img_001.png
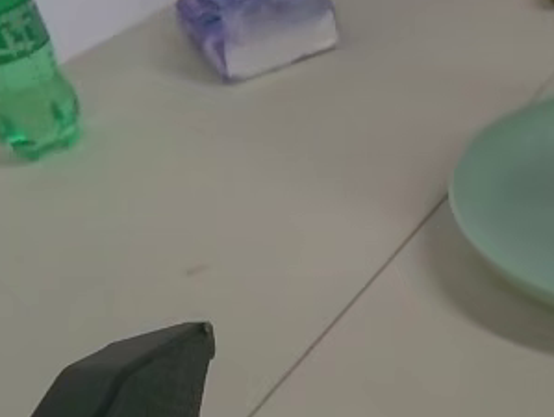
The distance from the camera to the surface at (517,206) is 15.4 inches.
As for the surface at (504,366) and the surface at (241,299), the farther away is the surface at (241,299).
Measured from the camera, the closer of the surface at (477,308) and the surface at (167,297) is the surface at (477,308).
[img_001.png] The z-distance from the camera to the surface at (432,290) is 14.4 inches.
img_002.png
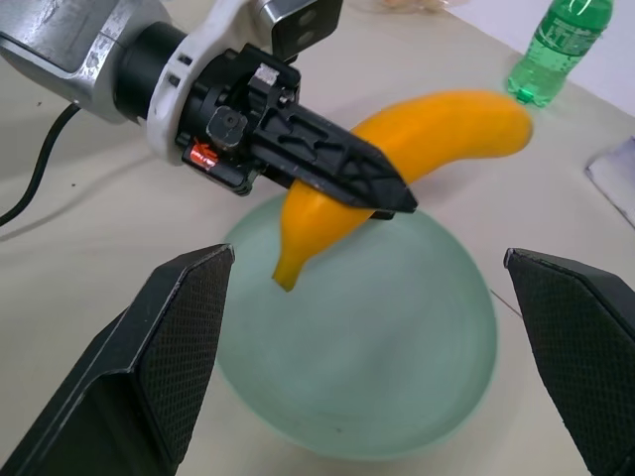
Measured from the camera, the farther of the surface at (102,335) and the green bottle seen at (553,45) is the green bottle seen at (553,45).
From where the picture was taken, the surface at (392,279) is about 11.2 inches away.
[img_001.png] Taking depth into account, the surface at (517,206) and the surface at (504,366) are 4.4 inches apart.
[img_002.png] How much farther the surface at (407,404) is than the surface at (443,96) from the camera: 1.4 inches.
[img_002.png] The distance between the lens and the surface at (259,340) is 9.5 inches.
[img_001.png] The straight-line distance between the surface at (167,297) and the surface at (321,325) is 3.5 inches.
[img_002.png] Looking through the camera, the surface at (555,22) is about 16.5 inches away.
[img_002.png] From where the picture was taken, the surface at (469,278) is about 11.3 inches away.
